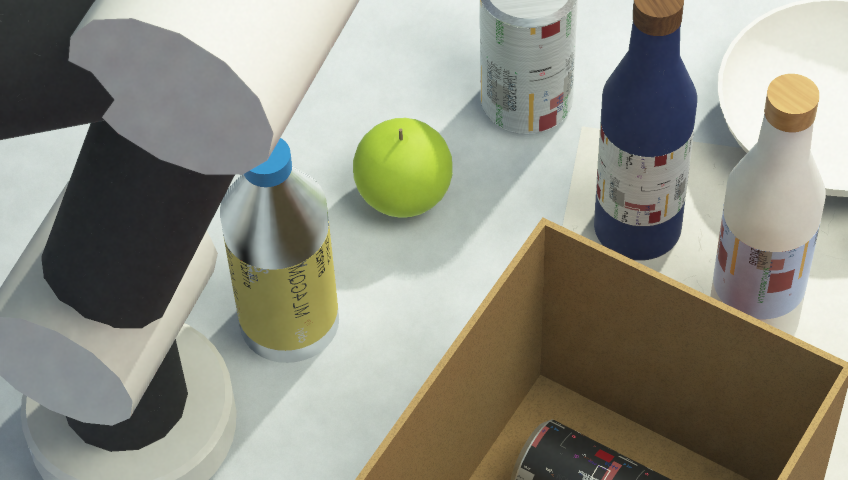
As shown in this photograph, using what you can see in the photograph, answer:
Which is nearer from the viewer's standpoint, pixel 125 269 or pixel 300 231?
pixel 125 269

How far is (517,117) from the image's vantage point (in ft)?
4.89

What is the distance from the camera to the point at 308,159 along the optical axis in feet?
4.92

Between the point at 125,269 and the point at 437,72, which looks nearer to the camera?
the point at 125,269

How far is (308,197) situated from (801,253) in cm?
30.5

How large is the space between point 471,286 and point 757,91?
0.842 feet

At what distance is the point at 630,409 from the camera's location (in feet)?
4.45

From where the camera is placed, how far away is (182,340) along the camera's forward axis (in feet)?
4.51

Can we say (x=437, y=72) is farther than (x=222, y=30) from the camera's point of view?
Yes

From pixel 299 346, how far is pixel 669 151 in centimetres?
27.0

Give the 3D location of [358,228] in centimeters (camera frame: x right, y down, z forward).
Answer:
(-4.5, -0.8, 146.5)

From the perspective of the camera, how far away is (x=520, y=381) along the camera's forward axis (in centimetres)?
135.3

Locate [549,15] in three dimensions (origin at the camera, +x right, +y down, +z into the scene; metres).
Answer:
(0.083, -0.148, 1.410)

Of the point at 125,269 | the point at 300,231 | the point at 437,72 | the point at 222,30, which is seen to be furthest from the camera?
the point at 437,72

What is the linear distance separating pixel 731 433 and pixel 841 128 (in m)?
0.29

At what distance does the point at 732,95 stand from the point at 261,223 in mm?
383

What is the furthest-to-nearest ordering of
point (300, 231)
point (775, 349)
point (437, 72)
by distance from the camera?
point (437, 72) → point (300, 231) → point (775, 349)

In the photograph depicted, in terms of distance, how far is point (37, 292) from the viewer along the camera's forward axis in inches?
47.24

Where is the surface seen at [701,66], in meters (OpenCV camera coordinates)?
(0.200, -0.125, 1.539)

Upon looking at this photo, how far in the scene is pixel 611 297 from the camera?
1.27 m

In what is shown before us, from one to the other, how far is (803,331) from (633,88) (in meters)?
0.21

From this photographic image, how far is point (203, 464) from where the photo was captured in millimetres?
1332

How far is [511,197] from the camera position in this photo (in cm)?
147.6
